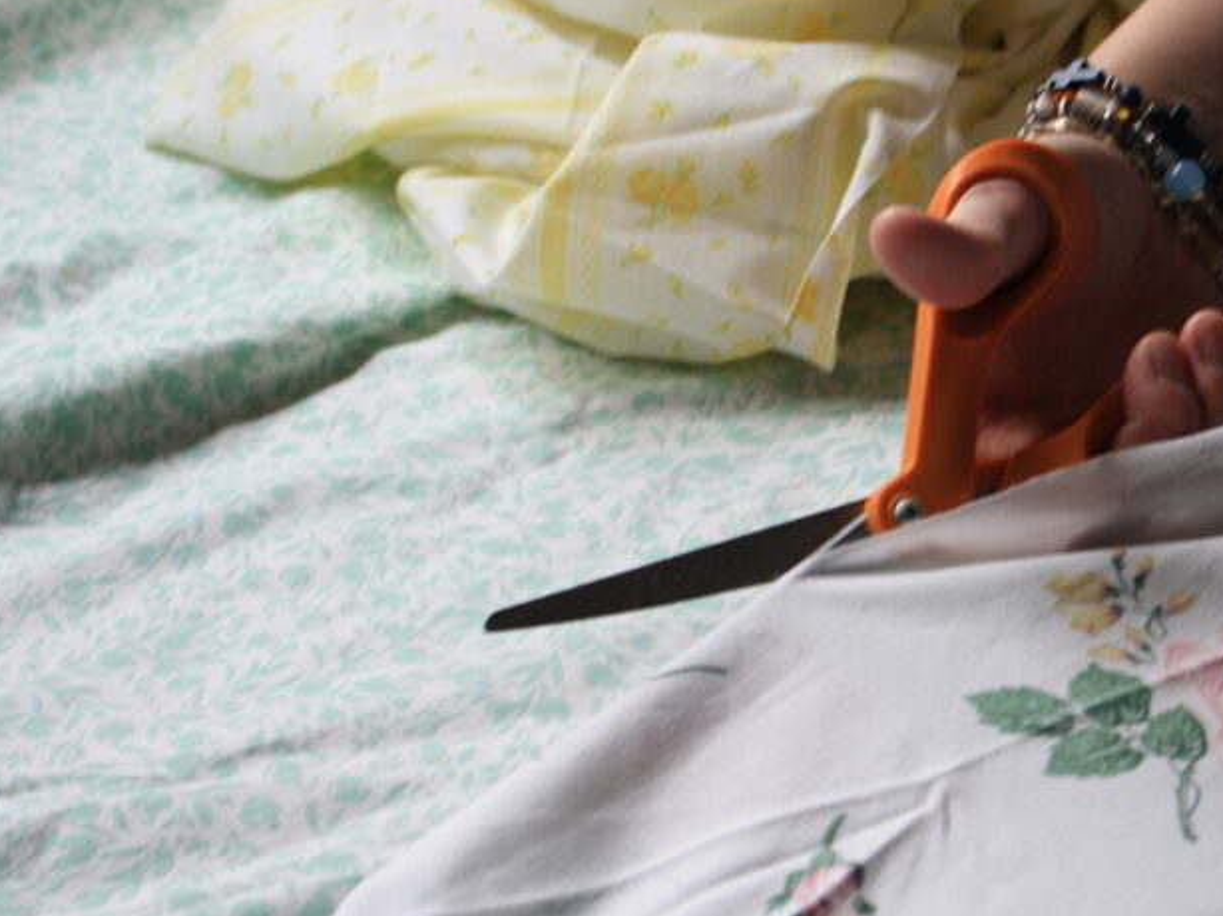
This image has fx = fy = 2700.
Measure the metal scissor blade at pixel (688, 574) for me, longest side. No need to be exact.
I'd say 9 cm.
